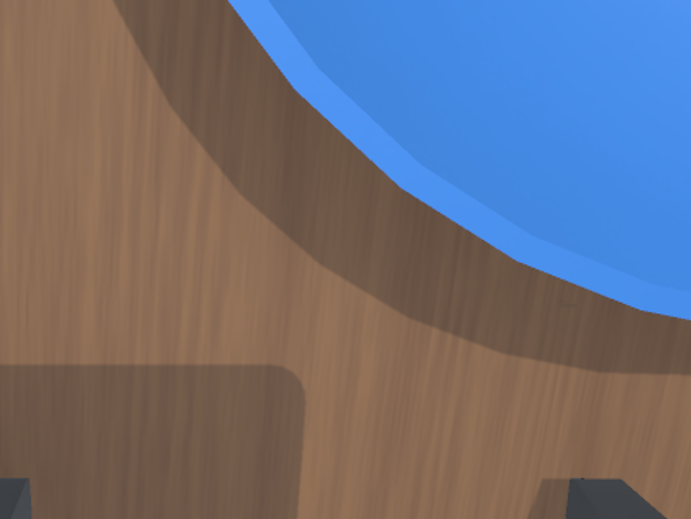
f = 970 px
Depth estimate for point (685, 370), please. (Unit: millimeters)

Roughly 148 mm

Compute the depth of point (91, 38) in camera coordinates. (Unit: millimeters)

Roughly 122 mm

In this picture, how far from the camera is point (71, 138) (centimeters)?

Roughly 12.5 cm

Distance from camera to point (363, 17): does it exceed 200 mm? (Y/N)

N

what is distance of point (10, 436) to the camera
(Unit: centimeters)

Roughly 13.7 cm

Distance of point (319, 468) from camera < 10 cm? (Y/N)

N

